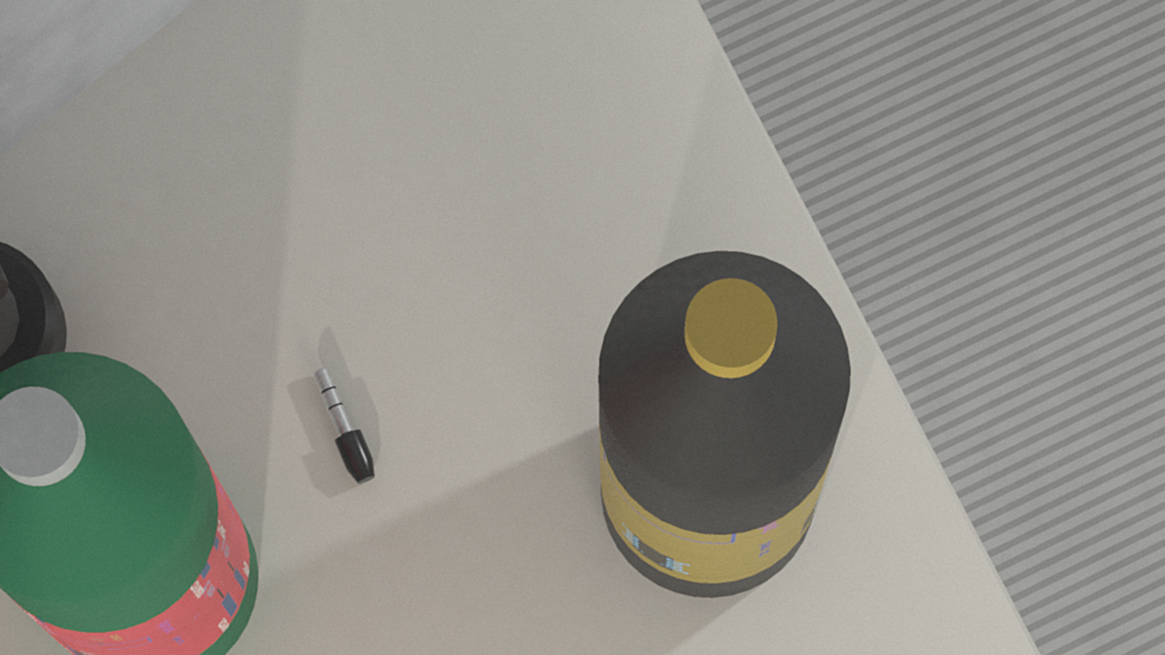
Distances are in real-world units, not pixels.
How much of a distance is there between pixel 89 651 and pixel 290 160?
9.76 inches

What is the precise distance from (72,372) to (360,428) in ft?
0.884

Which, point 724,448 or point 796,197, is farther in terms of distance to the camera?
point 796,197

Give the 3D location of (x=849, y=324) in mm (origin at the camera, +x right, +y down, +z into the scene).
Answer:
(110, -1, 1516)

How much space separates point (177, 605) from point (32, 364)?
12.3cm

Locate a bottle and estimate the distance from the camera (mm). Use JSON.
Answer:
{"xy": [116, 515], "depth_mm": 1235}

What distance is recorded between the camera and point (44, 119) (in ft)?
5.040

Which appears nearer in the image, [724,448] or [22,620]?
[724,448]

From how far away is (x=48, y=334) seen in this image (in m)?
1.484

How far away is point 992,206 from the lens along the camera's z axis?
7.725 ft

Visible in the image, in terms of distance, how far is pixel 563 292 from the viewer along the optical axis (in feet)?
4.986

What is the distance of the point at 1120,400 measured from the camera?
2.326 meters

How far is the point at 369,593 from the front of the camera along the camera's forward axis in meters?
1.493

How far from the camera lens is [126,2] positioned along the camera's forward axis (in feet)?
4.894

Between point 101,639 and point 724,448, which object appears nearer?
point 724,448

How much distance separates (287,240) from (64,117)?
4.28 inches

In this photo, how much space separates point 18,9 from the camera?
1.415 m

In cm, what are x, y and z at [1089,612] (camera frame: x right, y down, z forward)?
(31.7, 17.9, 229.6)
